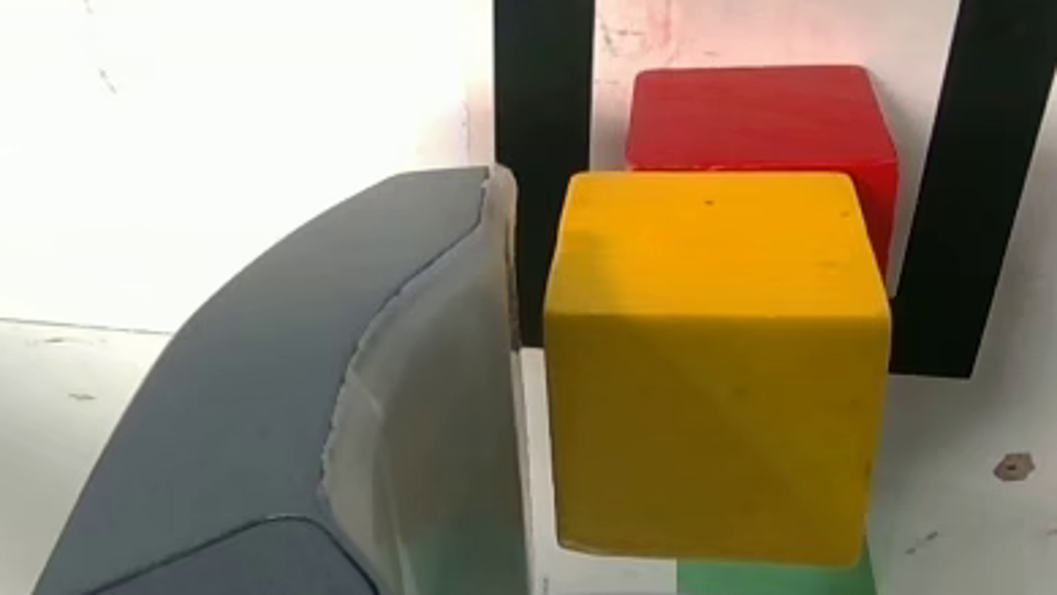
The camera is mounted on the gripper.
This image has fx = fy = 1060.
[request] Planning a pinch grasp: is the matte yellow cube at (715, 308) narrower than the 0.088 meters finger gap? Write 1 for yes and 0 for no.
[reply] 1
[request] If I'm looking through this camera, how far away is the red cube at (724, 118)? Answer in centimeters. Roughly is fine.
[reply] 17
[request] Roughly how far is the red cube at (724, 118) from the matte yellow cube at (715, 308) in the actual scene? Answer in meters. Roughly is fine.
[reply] 0.06
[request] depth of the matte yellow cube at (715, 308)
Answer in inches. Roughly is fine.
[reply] 5
